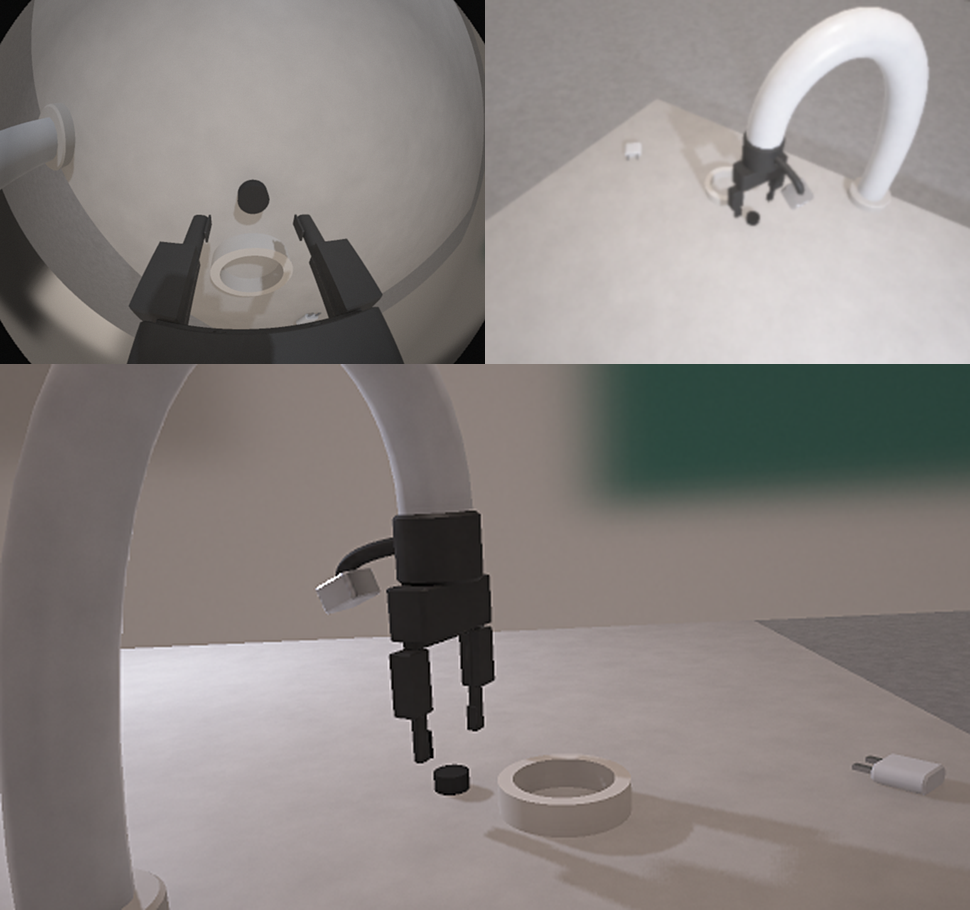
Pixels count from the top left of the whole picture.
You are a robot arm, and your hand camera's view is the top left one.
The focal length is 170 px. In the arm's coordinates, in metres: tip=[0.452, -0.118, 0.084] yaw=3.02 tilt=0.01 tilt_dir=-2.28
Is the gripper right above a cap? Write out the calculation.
Cap: pixel (252, 197)
Spot straight below the gripper: (251, 204)
Error right in the picture ≈ 0.001 m
Error up in the picture ≈ 0.007 m
Picture right, in the arm's axes = (cos(yaw), sin(yaw)) = (cos(3.02), sin(3.02)) = (-0.993, 0.121)
Picture up, in the arm's axes = (-sin(yaw), cos(yaw)) = (-0.121, -0.993)
Move = error right × picture right + error up × picture up = 0.001 × (-0.993, 0.121) + 0.007 × (-0.121, -0.993) = (-0.002, -0.007) m
Goal = tip + move = (0.452, -0.118) + (-0.002, -0.007) = (0.450, -0.125) m
Distance to move = √((-0.002)² + (-0.007)²) = 0.007 m
Lined up (within 0.02 m)? 0.007 < 0.02, so yes
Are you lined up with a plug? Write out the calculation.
Plug: pixel (308, 318)
Spot straight below the gripper: (251, 204)
Error right in the picture ≈ 0.134 m
Error up in the picture ≈ -0.296 m
Picture right, in the arm's axes = (cos(yaw), sin(yaw)) = (cos(3.02), sin(3.02)) = (-0.993, 0.121)
Picture up, in the arm's axes = (-sin(yaw), cos(yaw)) = (-0.121, -0.993)
Move = error right × picture right + error up × picture up = 0.134 × (-0.993, 0.121) + (-0.296) × (-0.121, -0.993) = (-0.097, 0.310) m
Goal = tip + move = (0.452, -0.118) + (-0.097, 0.310) = (0.355, 0.192) m
Distance to move = √((-0.097)² + 0.310²) = 0.325 m
Lined up (within 0.02 m)? 0.325 ≥ 0.02, so no
